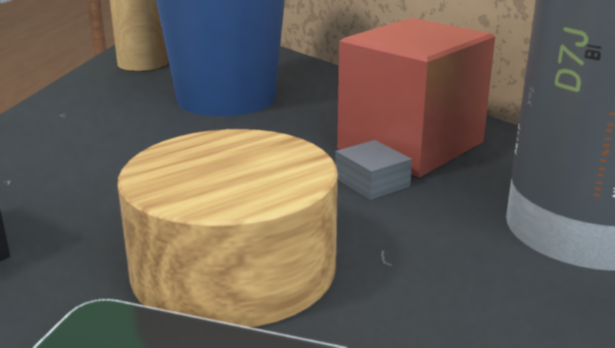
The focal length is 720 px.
Q: If you stretched a string from the spot at pixel (x=563, y=202) straight to the block near (x=415, y=90), how long would it be in inches? Number only.
A: 2.7
Q: quick check: the cylinder near (x=230, y=225) or the block near (x=415, y=90) closer to cam?
A: cylinder
Q: Along the viewing direction, how far away is the spot at pixel (x=563, y=202) in inches? Number only.
A: 8.3
Q: The spot at pixel (x=281, y=66): how much farther than the spot at pixel (x=471, y=26) in inches? Number only.
A: 3.0
Q: What distance is the spot at pixel (x=500, y=14) from the camera at in inches? Number only.
A: 12.2
Q: Where along the depth axis is the spot at pixel (x=105, y=156), counting from the camera in inches? Number only.
A: 11.4
